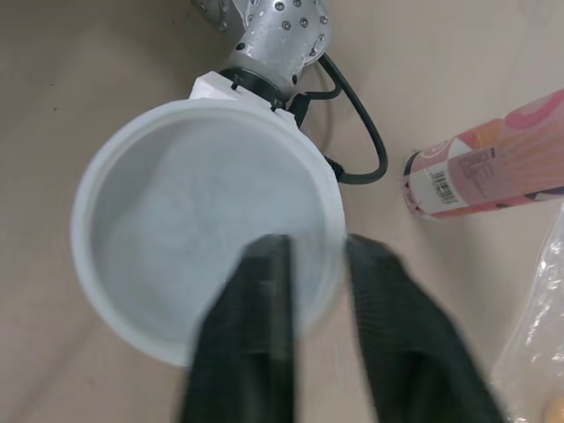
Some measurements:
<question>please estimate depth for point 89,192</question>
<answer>8.8 cm</answer>
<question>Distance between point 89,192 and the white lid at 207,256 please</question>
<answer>3.9 cm</answer>
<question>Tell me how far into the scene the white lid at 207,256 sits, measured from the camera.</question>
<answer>11.1 cm</answer>
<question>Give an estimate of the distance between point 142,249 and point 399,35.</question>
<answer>31.9 cm</answer>
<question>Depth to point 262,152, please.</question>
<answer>10.5 cm</answer>
